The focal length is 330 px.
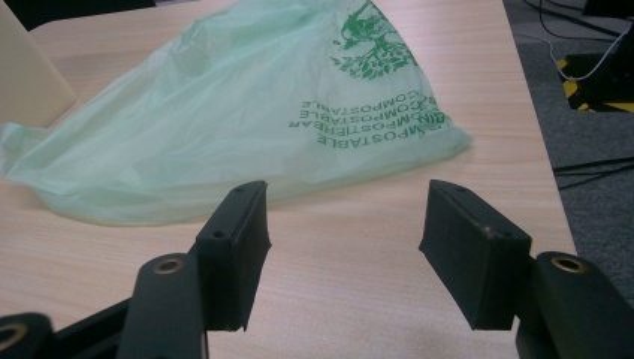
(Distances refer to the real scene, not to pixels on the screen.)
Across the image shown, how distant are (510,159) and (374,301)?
115 millimetres

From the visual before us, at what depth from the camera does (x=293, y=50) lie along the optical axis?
0.305 meters

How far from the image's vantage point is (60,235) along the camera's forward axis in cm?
21.4

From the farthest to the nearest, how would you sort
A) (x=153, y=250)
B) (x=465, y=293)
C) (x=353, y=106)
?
(x=353, y=106), (x=153, y=250), (x=465, y=293)

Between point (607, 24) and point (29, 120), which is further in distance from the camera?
point (607, 24)

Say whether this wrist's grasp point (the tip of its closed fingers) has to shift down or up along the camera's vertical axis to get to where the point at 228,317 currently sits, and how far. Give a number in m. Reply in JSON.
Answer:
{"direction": "down", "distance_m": 0.025}

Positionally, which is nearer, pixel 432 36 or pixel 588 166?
pixel 432 36

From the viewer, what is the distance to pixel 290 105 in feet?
0.861

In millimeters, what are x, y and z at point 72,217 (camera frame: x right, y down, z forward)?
(-169, 26, 223)

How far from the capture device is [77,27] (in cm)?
56.9

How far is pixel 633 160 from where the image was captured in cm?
94.1

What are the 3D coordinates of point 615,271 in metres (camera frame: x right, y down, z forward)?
(0.699, 0.214, 0.757)

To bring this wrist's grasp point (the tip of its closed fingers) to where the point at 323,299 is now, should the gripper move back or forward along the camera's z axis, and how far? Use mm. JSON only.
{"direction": "forward", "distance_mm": 39}

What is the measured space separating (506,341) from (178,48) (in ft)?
1.097

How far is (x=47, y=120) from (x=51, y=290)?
22.4 cm

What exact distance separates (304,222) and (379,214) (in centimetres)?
4.2

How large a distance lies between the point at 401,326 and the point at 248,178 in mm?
127

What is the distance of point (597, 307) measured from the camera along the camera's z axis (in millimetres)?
54

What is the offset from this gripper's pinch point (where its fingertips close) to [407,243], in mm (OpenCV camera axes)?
(37, 25, 51)

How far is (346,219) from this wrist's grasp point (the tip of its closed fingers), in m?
0.070

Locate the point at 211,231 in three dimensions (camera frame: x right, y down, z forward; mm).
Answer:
(-24, 12, 74)

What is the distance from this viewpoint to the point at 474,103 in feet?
0.738

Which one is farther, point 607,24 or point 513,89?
point 607,24

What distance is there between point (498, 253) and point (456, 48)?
258 millimetres

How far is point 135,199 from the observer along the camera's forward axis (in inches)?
8.84

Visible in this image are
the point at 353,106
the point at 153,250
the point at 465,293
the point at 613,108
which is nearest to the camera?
the point at 465,293

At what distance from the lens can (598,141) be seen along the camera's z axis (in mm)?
1010
